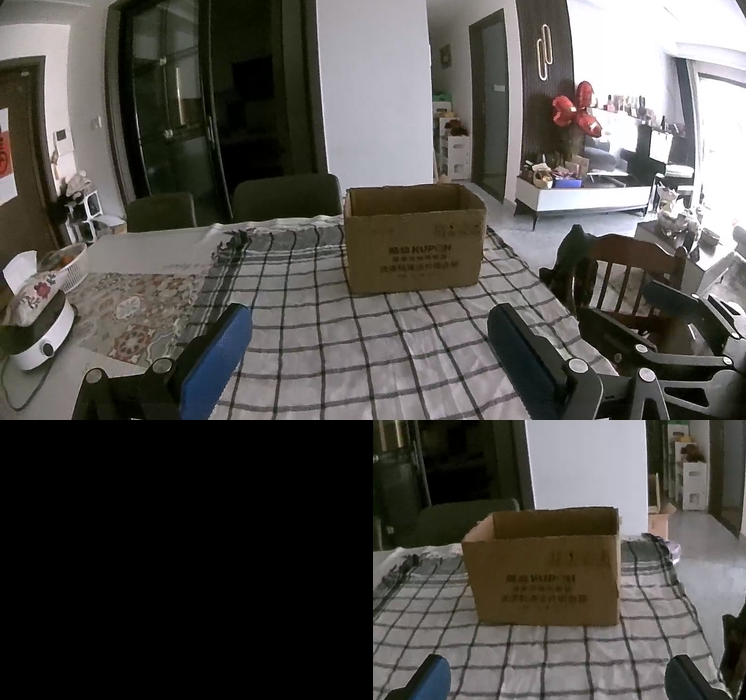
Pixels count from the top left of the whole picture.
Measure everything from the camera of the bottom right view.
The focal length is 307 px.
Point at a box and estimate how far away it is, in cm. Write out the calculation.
Position in the image: (546, 566)
Opposite edges: (465, 566), (620, 566)
Size in the image = 620 − 465 = 155 px
True size ≈ 23.0 cm
Distance = focal length × true size ÷ size in the image = 307 × 23.0 ÷ 155 = 45.6 cm
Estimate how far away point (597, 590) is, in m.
0.43
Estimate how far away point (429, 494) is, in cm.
174.6
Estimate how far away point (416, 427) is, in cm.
153.6
